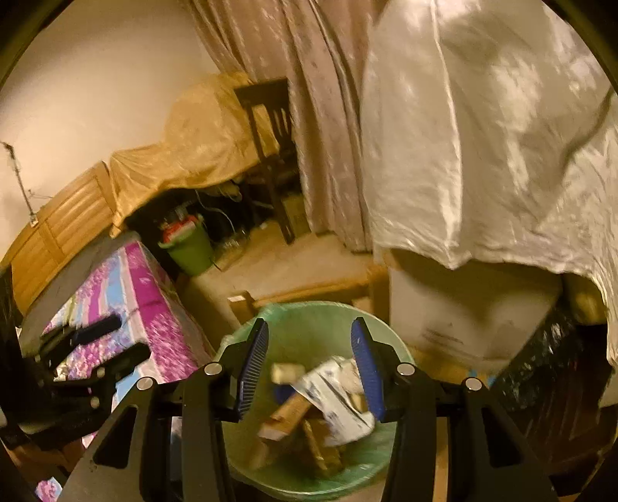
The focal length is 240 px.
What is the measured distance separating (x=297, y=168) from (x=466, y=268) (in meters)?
1.115

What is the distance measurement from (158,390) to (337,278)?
3.581 ft

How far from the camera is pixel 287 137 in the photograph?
1.173m

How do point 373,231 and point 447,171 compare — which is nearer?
point 447,171

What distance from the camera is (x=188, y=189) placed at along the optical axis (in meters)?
1.390

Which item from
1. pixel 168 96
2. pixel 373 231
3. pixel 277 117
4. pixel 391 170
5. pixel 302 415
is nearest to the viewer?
pixel 302 415

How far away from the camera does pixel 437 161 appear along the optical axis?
0.244m

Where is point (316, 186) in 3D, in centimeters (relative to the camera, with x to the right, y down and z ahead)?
(4.7, -41.7, 124.3)

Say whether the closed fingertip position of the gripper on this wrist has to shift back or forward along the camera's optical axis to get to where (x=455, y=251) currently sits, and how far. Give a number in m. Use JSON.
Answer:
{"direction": "forward", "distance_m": 0.119}

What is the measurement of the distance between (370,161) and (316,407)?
0.732 m

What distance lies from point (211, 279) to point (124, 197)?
2.669ft

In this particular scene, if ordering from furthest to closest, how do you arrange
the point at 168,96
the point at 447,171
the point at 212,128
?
the point at 168,96, the point at 212,128, the point at 447,171

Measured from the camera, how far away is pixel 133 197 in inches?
44.43

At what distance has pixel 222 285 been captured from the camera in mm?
1302

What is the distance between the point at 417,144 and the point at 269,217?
1.545 meters

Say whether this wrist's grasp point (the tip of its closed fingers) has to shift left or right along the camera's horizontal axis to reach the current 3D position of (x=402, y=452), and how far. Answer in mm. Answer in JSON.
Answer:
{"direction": "right", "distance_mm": 23}

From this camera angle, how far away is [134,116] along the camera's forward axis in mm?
1298

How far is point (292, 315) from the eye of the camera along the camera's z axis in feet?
1.046

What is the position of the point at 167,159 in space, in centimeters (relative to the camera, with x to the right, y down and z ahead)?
(-95.0, -70.3, 128.4)

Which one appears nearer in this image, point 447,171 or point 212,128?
point 447,171

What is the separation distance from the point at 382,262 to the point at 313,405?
0.412 meters

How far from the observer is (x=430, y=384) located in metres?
0.066

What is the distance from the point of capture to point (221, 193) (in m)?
1.437

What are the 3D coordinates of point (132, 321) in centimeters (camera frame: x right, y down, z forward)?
(-39.2, 13.1, 41.4)

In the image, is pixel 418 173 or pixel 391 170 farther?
pixel 391 170

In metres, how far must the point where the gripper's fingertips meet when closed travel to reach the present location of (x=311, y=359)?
0.259

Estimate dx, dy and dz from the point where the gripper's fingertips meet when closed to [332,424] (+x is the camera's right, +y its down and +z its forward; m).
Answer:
(0.030, 0.163, 0.114)
